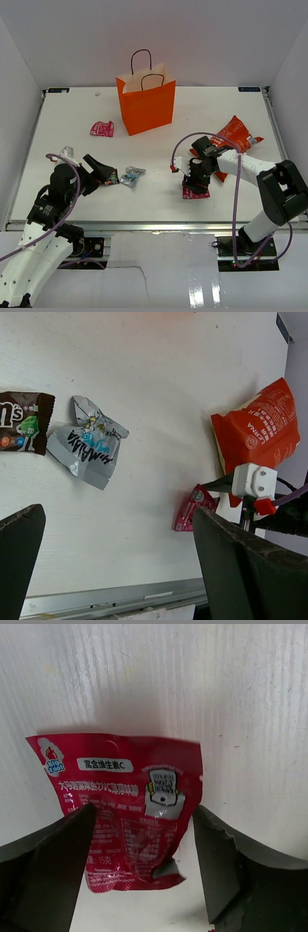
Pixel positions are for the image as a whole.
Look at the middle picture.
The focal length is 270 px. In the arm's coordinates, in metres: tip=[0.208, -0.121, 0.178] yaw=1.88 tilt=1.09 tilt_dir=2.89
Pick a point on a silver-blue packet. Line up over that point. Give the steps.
Silver-blue packet: at (86, 443)
Spot straight below the gripper: (2, 493)
Offset right in the picture ≈ 0.086 m
Offset up in the picture ≈ 0.053 m
Picture right, in the arm's axes = (cos(yaw), sin(yaw)) = (cos(1.88), sin(1.88)) = (-0.304, 0.953)
Picture up, in the arm's axes = (-sin(yaw), cos(yaw)) = (-0.953, -0.304)
Move = offset right × picture right + offset up × picture up = 0.086 × (-0.304, 0.953) + 0.053 × (-0.953, -0.304) = (-0.077, 0.066) m
New position = tip + move = (0.208, -0.121) + (-0.077, 0.066) = (0.131, -0.055) m
Distance to move = √((-0.077)² + 0.066²) = 0.101 m
Lined up already (within 0.02 m)? 0.101 ≥ 0.02, so no
